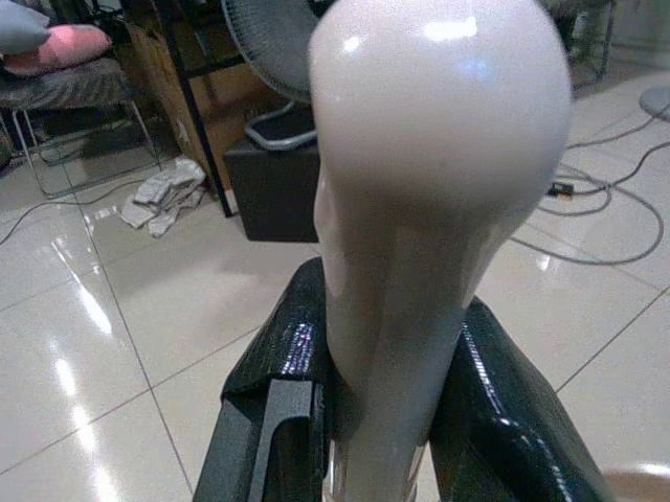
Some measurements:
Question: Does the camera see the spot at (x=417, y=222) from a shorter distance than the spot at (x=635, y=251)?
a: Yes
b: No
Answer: a

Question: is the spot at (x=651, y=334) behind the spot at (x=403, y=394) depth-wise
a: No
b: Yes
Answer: b

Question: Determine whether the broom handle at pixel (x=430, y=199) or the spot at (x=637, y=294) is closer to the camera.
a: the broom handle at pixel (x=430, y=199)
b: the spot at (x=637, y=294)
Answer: a

